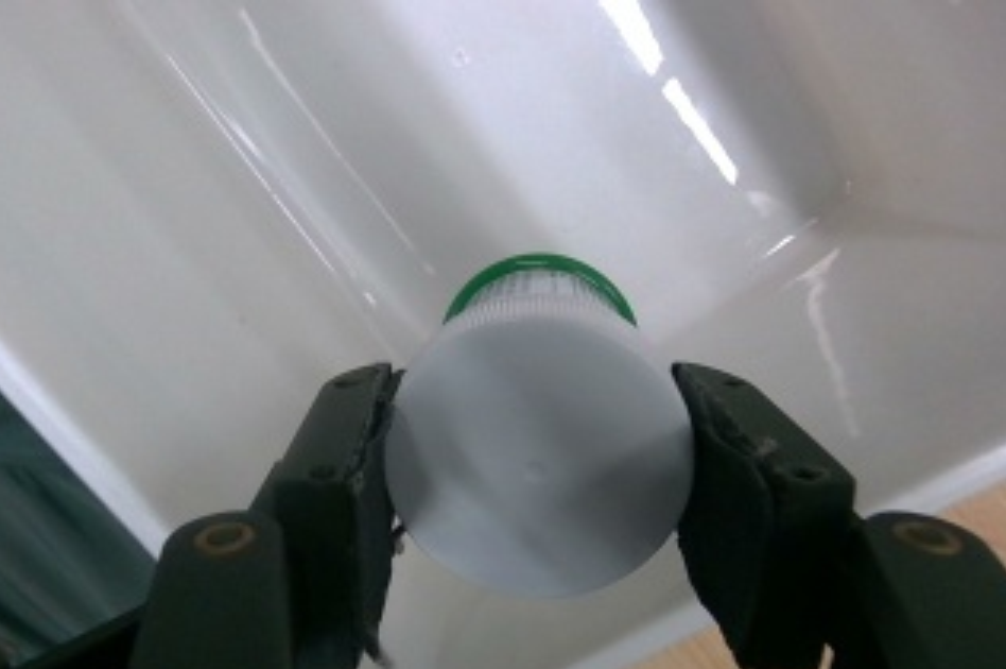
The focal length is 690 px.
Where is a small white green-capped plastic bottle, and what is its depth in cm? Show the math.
Pixel: (539, 438)
Endpoints: (423, 351), (676, 524)
Apparent size = sqrt((676 - 423)^2 + (524 - 351)^2) = 306 px
True size: about 3.5 cm
Depth = focal length * true size / apparent size = 690 * 3.5 / 306 = 7.9 cm
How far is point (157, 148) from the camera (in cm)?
19.4
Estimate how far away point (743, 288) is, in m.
0.217
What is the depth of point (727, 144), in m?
0.206
